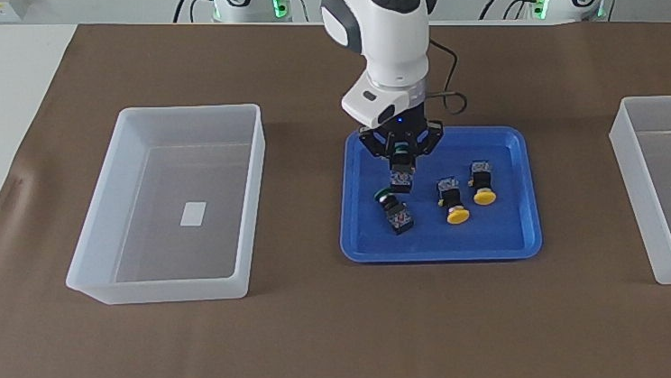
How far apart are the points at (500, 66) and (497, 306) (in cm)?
51.5
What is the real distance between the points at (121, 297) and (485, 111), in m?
0.711
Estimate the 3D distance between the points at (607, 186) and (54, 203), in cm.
97.8
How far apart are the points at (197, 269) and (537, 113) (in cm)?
68.2
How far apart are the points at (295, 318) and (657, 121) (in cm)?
76.0
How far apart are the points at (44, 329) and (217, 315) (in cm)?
25.7
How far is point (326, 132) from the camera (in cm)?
107.0
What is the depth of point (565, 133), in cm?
108.0
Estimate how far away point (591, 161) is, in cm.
104.1
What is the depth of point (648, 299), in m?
0.887
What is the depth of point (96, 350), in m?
0.824
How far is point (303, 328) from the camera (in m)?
0.850
